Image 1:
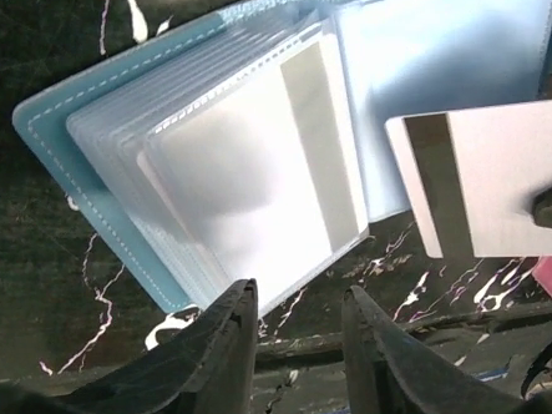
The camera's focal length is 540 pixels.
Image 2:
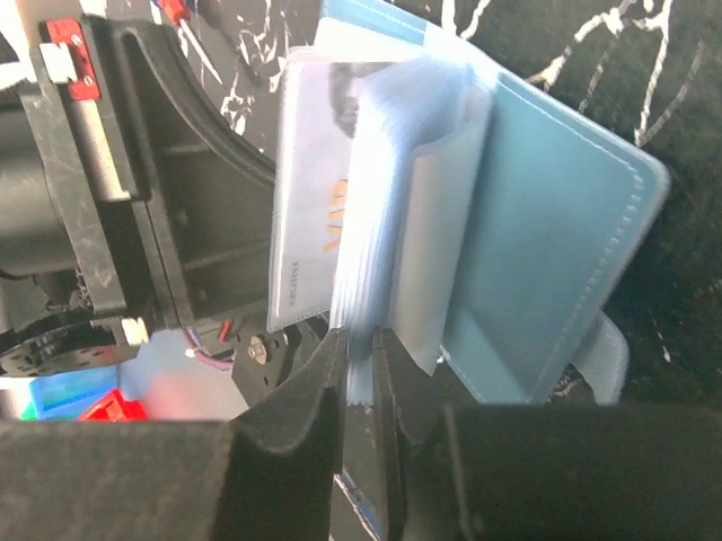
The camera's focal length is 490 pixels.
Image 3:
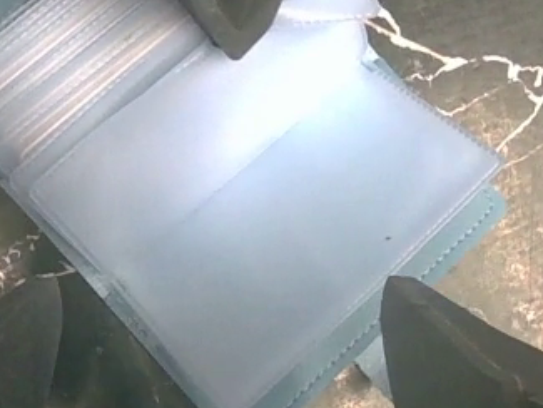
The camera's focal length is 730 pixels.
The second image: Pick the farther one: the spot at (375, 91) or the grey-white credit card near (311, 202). grey-white credit card near (311, 202)
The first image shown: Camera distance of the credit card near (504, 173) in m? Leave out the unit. 0.164
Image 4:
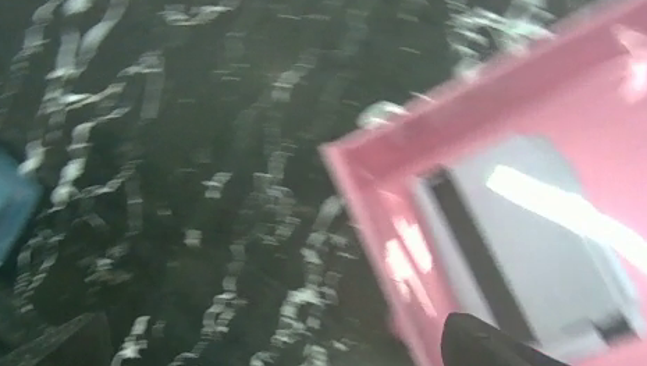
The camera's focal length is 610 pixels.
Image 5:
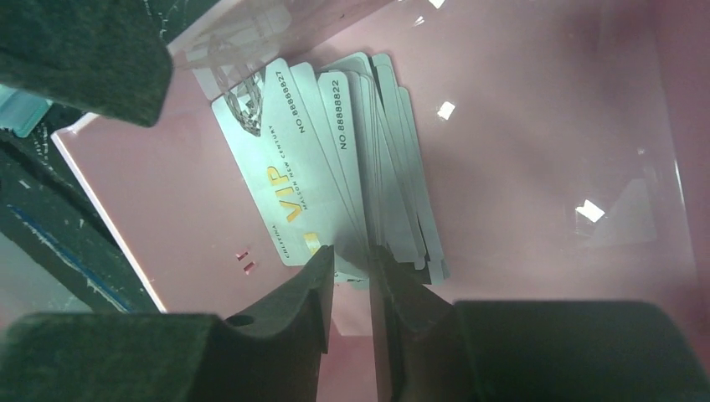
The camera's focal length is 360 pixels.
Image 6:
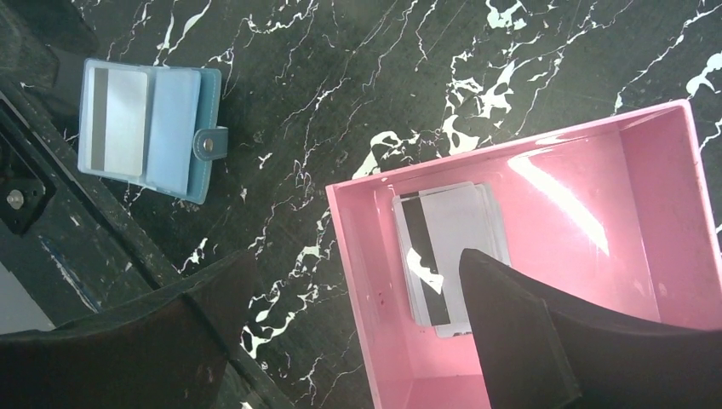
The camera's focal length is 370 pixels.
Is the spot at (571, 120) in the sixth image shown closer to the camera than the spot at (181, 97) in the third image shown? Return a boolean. false
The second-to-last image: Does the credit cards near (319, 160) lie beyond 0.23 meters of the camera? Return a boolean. false
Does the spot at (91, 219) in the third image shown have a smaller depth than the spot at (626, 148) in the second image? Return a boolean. false
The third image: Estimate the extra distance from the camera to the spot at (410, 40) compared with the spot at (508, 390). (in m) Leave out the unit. 0.131
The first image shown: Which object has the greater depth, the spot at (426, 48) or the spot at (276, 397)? spot at (276, 397)
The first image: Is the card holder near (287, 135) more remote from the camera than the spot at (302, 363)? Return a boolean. false
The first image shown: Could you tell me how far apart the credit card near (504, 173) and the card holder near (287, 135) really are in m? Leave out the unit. 0.069
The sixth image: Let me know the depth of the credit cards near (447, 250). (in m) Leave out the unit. 0.241
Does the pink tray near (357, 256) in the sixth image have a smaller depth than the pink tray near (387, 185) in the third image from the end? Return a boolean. true
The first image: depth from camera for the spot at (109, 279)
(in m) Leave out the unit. 0.192
